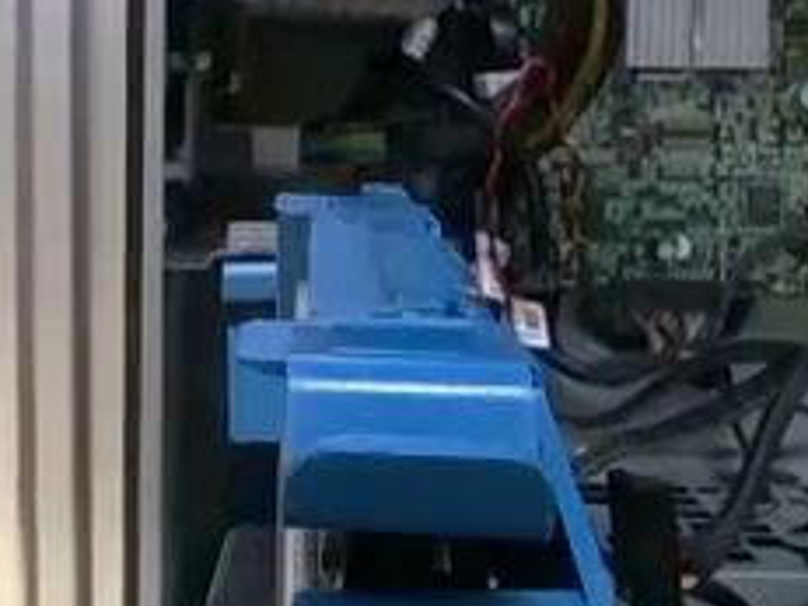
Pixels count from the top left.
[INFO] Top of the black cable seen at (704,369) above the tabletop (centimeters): 2.0
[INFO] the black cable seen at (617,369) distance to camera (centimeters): 43.0
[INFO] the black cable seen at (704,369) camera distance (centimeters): 43.3
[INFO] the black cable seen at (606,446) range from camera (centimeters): 44.7
